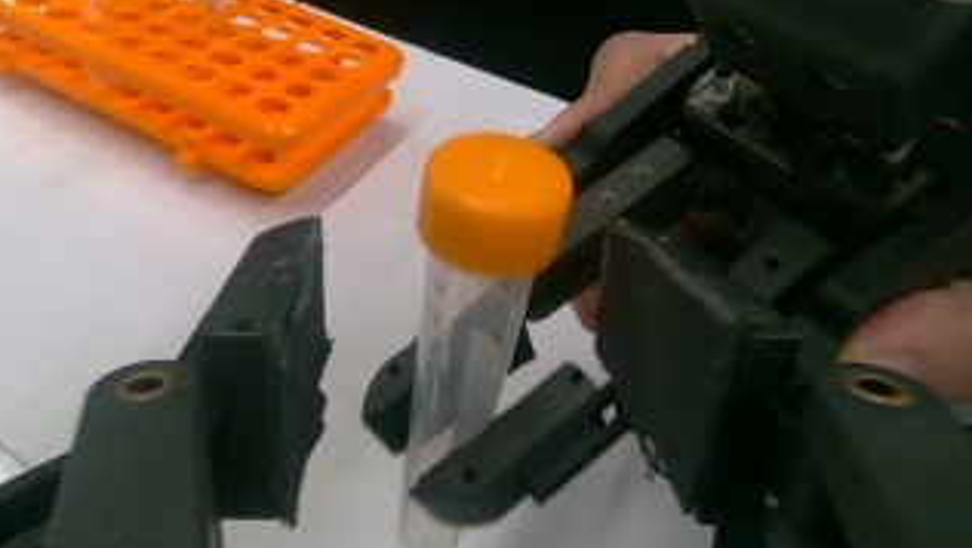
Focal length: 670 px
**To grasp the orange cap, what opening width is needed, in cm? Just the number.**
2.0

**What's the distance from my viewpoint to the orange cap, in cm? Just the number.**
9.1

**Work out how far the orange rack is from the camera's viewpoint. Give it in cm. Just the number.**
32.7

